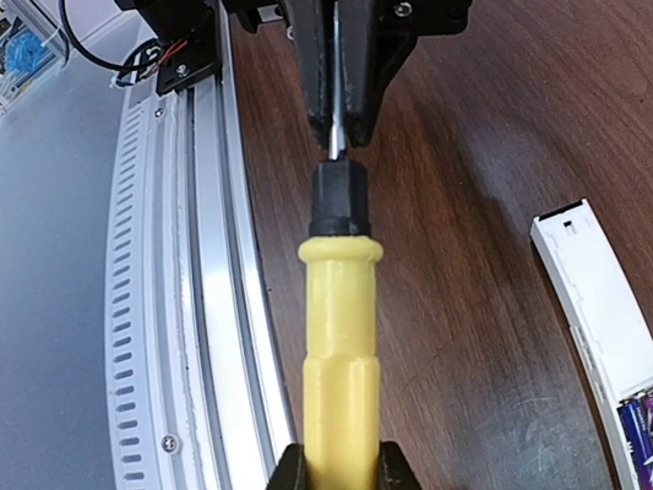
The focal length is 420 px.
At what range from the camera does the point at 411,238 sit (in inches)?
8.62

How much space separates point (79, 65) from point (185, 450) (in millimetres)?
553

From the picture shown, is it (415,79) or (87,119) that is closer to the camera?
(415,79)

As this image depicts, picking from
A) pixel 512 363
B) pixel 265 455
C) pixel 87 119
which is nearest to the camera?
pixel 512 363

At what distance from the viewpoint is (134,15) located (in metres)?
0.497

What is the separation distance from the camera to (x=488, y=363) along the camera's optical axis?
17.9 centimetres

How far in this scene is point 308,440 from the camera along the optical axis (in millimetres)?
81

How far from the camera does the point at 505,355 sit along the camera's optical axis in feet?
0.581

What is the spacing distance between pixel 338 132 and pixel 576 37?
0.841 feet

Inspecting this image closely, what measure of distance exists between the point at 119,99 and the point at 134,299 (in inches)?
9.74

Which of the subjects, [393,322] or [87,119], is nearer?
[393,322]

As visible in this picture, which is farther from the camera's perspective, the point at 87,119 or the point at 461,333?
the point at 87,119

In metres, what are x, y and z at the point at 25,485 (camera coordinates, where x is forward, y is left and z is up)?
(0.232, 0.240, -0.192)

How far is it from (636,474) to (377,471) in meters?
0.128

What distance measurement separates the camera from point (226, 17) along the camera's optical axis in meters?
0.395

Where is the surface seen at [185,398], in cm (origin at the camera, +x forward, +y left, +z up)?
(22.0, 8.1, -8.9)

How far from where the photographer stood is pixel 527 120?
0.731ft

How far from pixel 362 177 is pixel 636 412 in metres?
0.148

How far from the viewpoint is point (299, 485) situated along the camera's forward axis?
7.1 centimetres

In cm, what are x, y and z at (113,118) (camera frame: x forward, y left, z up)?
(37.8, 22.1, 13.0)

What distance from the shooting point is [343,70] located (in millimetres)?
96

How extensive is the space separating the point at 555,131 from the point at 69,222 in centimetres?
39.2

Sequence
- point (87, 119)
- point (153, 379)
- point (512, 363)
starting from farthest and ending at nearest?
point (87, 119)
point (153, 379)
point (512, 363)
